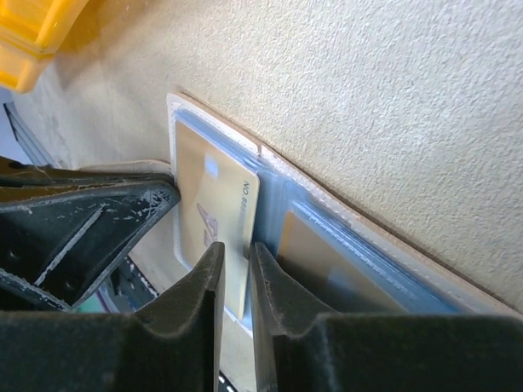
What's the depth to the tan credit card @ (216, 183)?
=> 6.0 in.
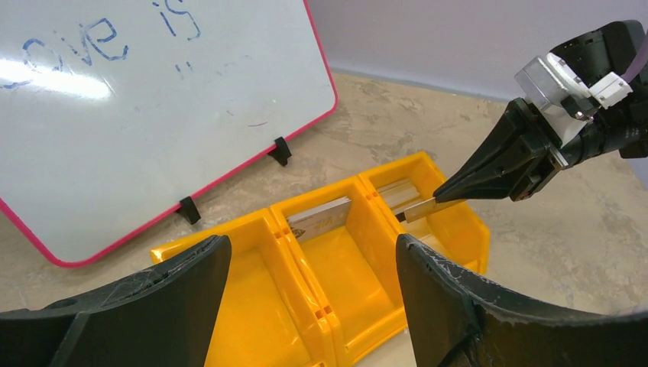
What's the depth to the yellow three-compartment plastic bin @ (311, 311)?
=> 11.9 in.
